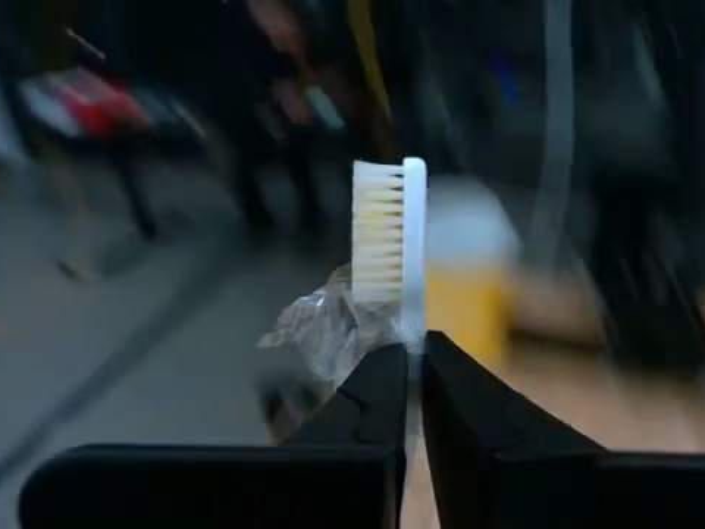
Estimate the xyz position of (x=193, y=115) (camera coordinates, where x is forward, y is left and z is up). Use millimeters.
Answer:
(2713, 900, 843)

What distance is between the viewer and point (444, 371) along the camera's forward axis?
82mm

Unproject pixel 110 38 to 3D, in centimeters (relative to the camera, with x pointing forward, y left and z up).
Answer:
(325.5, 163.9, 153.0)

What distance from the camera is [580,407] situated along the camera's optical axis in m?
0.496

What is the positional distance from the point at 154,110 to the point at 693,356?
2.835m

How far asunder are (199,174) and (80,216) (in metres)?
0.897

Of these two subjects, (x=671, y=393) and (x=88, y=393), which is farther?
(x=88, y=393)

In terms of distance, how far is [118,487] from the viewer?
3.6cm

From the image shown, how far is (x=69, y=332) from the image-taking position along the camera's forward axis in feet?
6.855

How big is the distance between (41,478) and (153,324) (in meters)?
2.234

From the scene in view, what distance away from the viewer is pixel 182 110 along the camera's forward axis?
2.708 metres

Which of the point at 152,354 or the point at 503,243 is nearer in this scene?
the point at 503,243

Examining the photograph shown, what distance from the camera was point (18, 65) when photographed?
140.43 inches

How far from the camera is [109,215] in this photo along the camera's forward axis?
3.155 metres

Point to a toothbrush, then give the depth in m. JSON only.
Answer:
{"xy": [389, 250], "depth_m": 0.098}

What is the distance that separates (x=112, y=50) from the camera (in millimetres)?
3279

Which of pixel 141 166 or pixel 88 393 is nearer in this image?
pixel 88 393

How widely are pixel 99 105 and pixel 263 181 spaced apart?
996 millimetres
